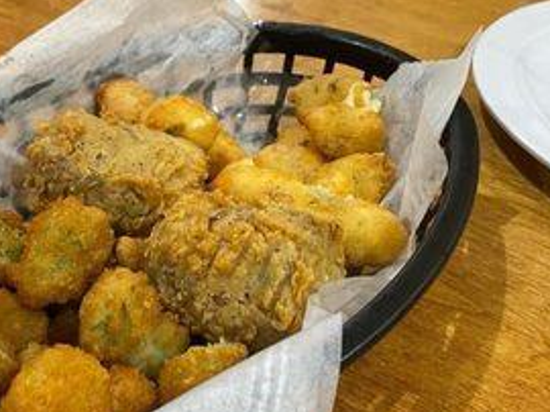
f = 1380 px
1. How wide do my fingers need to spread to hold the breaded fried piece at (241, 266), in m? Roughly is fine.
around 0.05 m
2. How far away from the viewer does the breaded fried piece at (241, 266) sit, in m? Roughly is fine.
around 0.39 m
3. Which of the fried food pile and the black plastic basket is the camera farther from?
the black plastic basket
